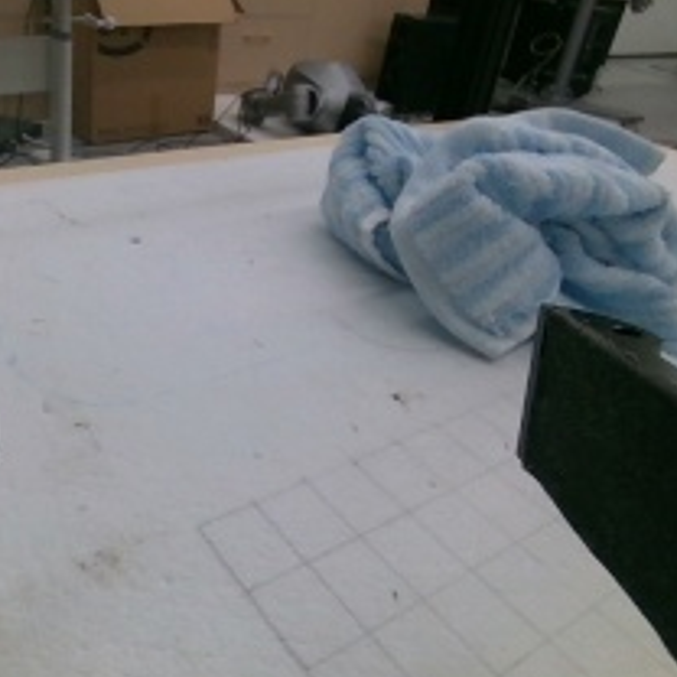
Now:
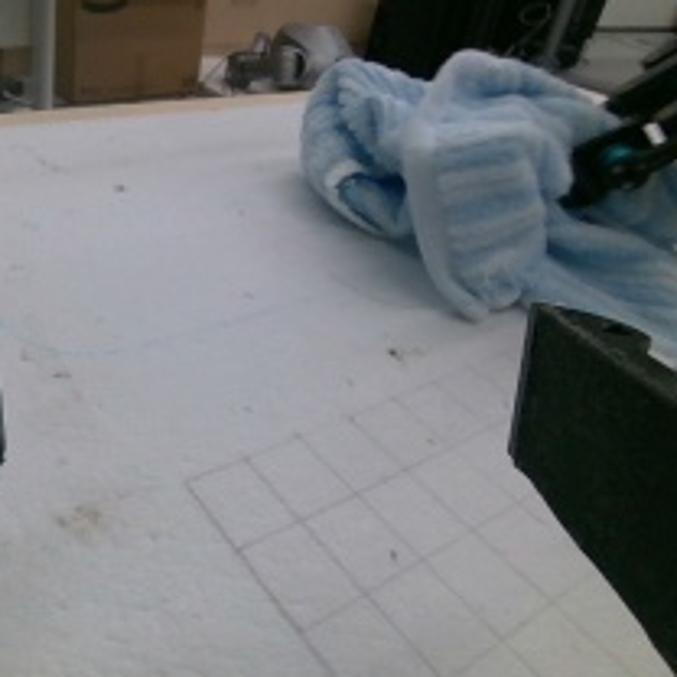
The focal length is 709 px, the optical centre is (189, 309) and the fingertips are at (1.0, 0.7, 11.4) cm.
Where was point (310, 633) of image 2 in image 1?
[316, 670]
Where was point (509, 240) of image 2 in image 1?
[513, 276]
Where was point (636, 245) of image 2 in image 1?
[648, 285]
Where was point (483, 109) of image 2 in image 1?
[494, 161]
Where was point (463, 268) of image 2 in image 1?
[469, 306]
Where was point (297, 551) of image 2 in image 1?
[304, 592]
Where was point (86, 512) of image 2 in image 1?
[104, 557]
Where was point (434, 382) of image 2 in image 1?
[437, 425]
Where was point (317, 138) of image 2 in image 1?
[350, 185]
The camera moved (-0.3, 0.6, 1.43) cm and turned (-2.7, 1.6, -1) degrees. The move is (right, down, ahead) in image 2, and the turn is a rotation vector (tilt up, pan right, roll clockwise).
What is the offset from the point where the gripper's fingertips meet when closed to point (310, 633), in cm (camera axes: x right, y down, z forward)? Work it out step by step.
Same point in image 1: (316, 670)
Lens distortion: small
Corrected for the turn = (316, 670) rotated by (2.7, -1.6, 1) degrees = (287, 629)
Parallax in x = 287 − 310 = -23 px
Pixels from centre = 287 − 189 = 98 px
Depth = (focal length × move right − pixels from centre × move ahead) ÷ parallax = (709 × (-0.3) − 98 × 1.43) ÷ (-23) = (-212.7 − 140.14) ÷ (-23) = -352.84 ÷ (-23) = 15.3 cm
Right of the camera = (x − centre x) × depth ÷ focal length = (310 − 189) × 15.3 ÷ 709 = 2.6 cm
Down from the camera = (y − centre y) × depth ÷ focal length = (633 − 309) × 15.3 ÷ 709 = 7.0 cm
From the fingertips = (right, down, depth) − fingertips = (2.6, 7.0, 15.3) − (1.0, 0.7, 11.4) = (1.6, 6.3, 3.9) cm
Would the fingertips close on that exact spot? no
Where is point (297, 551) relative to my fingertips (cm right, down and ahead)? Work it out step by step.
Same point in image 1: (304, 592)
Lens distortion: small
Corrected for the turn = (304, 592) rotated by (2.7, -1.6, 1) degrees = (277, 555)
Parallax in x = 277 − 297 = -20 px
Pixels from centre = 277 − 189 = 88 px
Depth = (focal length × move right − pixels from centre × move ahead) ÷ parallax = (709 × (-0.3) − 88 × 1.43) ÷ (-20) = (-212.7 − 125.84) ÷ (-20) = -338.54 ÷ (-20) = 16.9 cm
Right of the camera = (x − centre x) × depth ÷ focal length = (297 − 189) × 16.9 ÷ 709 = 2.6 cm
Down from the camera = (y − centre y) × depth ÷ focal length = (551 − 309) × 16.9 ÷ 709 = 5.8 cm
From the fingertips = (right, down, depth) − fingertips = (2.6, 5.8, 16.9) − (1.0, 0.7, 11.4) = (1.6, 5.1, 5.5) cm
Would the fingertips close on that exact spot? no
